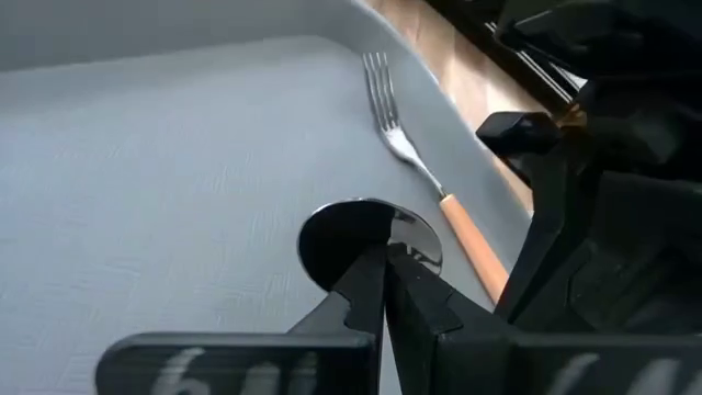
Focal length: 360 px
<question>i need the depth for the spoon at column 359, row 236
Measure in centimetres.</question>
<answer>roughly 11.0 centimetres</answer>
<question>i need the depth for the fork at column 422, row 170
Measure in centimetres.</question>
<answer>roughly 21.0 centimetres</answer>
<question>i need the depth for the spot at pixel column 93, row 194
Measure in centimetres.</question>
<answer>roughly 11.1 centimetres</answer>
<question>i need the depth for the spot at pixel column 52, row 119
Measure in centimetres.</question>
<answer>roughly 11.3 centimetres</answer>
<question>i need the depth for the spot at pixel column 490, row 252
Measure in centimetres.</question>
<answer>roughly 20.5 centimetres</answer>
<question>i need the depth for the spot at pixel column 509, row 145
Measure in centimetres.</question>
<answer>roughly 15.7 centimetres</answer>
